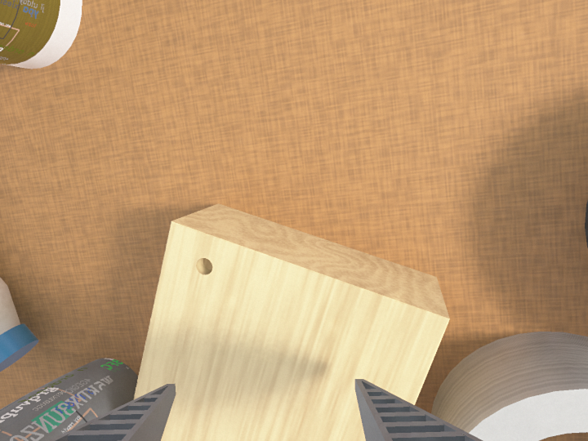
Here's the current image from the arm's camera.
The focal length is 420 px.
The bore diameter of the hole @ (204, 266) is 0.7 centimeters.
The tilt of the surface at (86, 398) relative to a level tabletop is 83°.
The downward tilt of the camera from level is 73°.
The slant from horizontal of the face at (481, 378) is 90°.
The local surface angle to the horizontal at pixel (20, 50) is 90°.
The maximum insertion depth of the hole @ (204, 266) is 0.7 centimeters.
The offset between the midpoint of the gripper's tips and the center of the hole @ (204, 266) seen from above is 5.0 centimeters.
